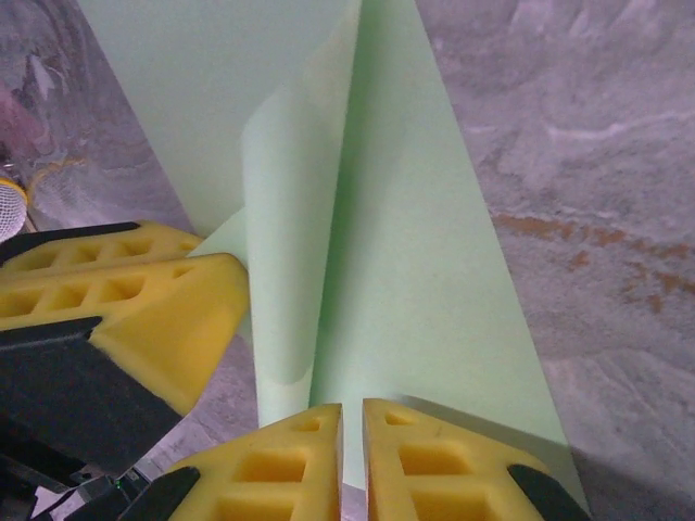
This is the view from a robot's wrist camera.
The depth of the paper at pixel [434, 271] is eight centimetres.
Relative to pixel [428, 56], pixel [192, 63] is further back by four centimetres.
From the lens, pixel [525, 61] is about six centimetres away.
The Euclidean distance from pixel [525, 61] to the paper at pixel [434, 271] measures four centimetres.
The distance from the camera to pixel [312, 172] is eight centimetres.
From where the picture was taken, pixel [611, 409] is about seven centimetres away.
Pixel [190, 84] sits eleven centimetres from the camera.
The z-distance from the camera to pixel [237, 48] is nine centimetres.
